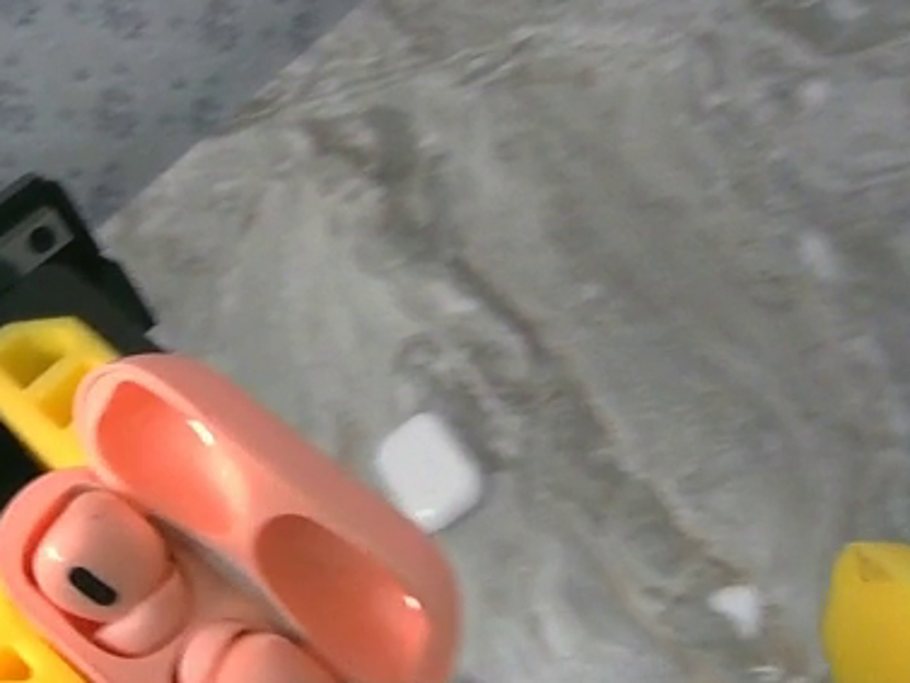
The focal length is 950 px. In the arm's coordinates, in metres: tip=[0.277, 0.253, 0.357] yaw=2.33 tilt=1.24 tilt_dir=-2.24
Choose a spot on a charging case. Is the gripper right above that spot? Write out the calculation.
Charging case: at (286, 546)
Spot straight below the gripper: (446, 673)
Gap right in the image ≈ -0.017 m
Gap up in the image ≈ 0.015 m
Image right, in the arm's axes = (cos(yaw), sin(yaw)) = (cos(2.33), sin(2.33)) = (-0.688, 0.725)
Image up, in the arm's axes = (-sin(yaw), cos(yaw)) = (-0.725, -0.688)
Move = gap right × image right + gap up × image up = -0.017 × (-0.688, 0.725) + 0.015 × (-0.725, -0.688) = (0.001, -0.023) m
New position = tip + move = (0.277, 0.253) + (0.001, -0.023) = (0.278, 0.230) m
Length of the move = √(0.001² + (-0.023)²) = 0.023 m
Lined up (within 0.02 m)? 0.023 ≥ 0.02, so no
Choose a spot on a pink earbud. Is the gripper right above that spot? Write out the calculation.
Pink earbud: at (102, 565)
Spot straight below the gripper: (446, 673)
Gap right in the image ≈ -0.038 m
Gap up in the image ≈ 0.012 m
Image right, in the arm's axes = (cos(yaw), sin(yaw)) = (cos(2.33), sin(2.33)) = (-0.688, 0.725)
Image up, in the arm's axes = (-sin(yaw), cos(yaw)) = (-0.725, -0.688)
Move = gap right × image right + gap up × image up = -0.038 × (-0.688, 0.725) + 0.012 × (-0.725, -0.688) = (0.017, -0.036) m
New position = tip + move = (0.277, 0.253) + (0.017, -0.036) = (0.294, 0.217) m
Length of the move = √(0.017² + (-0.036)²) = 0.040 m
Lined up (within 0.02 m)? 0.040 ≥ 0.02, so no
